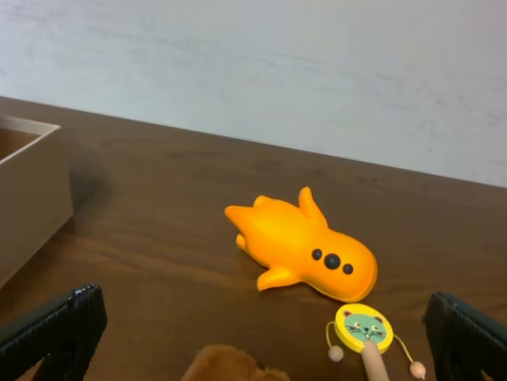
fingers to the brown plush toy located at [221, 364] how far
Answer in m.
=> ~0.122 m
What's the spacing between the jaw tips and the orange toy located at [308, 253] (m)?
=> ~0.214 m
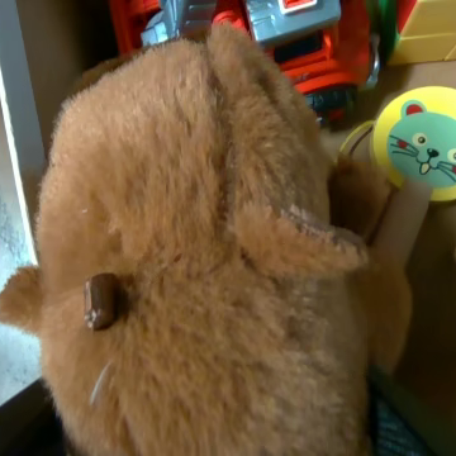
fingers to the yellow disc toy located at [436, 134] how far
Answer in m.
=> ~0.137 m
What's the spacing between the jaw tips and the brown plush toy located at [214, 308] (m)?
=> ~0.034 m
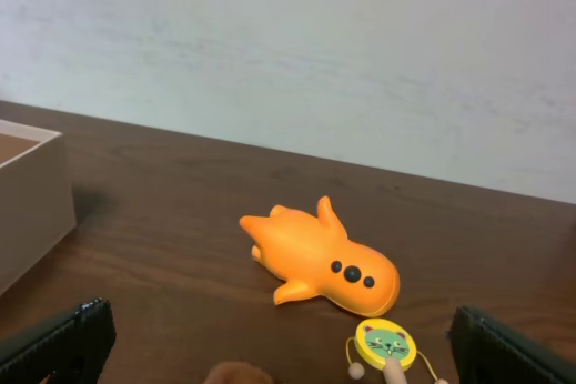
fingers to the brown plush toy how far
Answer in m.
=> ~0.114 m
